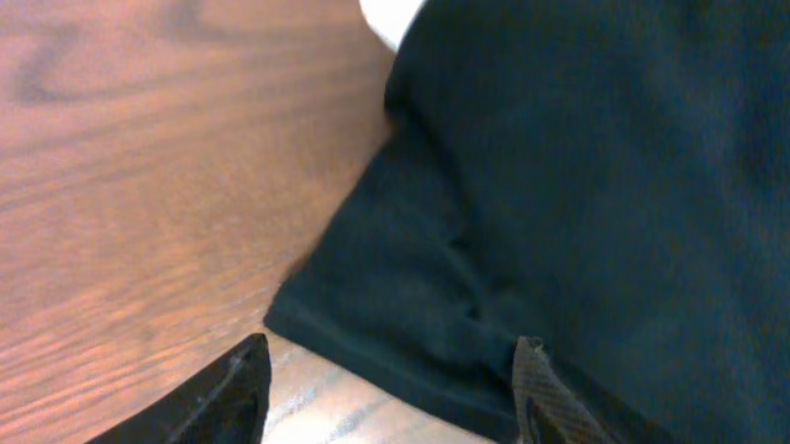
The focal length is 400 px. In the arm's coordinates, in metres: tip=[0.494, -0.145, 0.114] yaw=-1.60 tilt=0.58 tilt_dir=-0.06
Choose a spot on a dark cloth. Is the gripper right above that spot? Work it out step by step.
Dark cloth: pixel (563, 215)
Spot straight below the gripper: (387, 321)
Gap right in the picture ≈ 0.085 m
Gap up in the picture ≈ 0.054 m
Picture right, in the arm's axes = (cos(yaw), sin(yaw)) = (cos(-1.60), sin(-1.60)) = (-0.029, -1.000)
Picture up, in the arm's axes = (-sin(yaw), cos(yaw)) = (1.000, -0.029)
Move = gap right · picture right + gap up · picture up = 0.085 · (-0.029, -1.000) + 0.054 · (1.000, -0.029) = (0.052, -0.087) m
New position = tip + move = (0.494, -0.145) + (0.052, -0.087) = (0.546, -0.232) m
Length of the move = √(0.052² + (-0.087)²) = 0.101 m
Lined up (within 0.02 m)? 0.101 ≥ 0.02, so no
